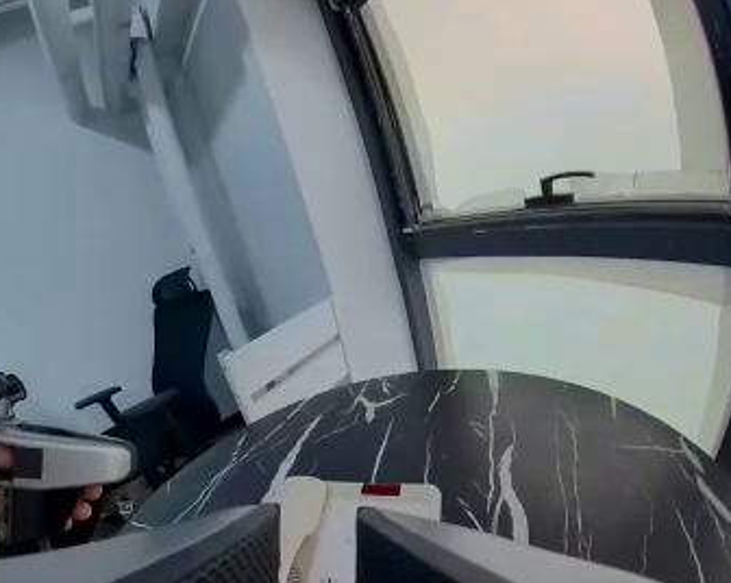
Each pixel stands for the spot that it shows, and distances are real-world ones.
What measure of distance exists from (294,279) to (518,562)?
43.45 inches

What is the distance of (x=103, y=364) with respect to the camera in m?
1.329

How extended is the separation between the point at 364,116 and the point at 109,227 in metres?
1.341

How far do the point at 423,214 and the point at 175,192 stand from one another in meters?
0.991

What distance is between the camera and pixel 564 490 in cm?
28.7

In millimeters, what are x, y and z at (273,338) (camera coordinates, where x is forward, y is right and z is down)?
(690, -200, 99)

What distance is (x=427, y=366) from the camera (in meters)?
1.138

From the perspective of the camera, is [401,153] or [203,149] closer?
[401,153]

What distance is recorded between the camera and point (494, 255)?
84.0cm

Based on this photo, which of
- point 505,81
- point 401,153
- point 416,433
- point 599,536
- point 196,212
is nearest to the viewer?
point 599,536

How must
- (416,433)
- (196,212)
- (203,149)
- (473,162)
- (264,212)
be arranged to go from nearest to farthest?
(416,433), (473,162), (264,212), (196,212), (203,149)

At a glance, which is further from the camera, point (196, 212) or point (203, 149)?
point (203, 149)

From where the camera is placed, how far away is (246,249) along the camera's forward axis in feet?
4.730

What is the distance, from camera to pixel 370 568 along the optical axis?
0.081 meters

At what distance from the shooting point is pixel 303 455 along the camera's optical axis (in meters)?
0.450

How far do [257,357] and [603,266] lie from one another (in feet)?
2.528

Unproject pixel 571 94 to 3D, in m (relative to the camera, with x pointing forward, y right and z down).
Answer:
(0.610, 0.426, -0.417)

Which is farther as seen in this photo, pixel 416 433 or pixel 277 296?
pixel 277 296

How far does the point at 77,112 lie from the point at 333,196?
146.6 cm

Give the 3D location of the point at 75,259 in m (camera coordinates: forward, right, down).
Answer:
(1.281, -1.410, -0.220)

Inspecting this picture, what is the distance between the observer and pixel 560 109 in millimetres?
642

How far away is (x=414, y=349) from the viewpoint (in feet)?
3.727

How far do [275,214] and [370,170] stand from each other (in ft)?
1.091
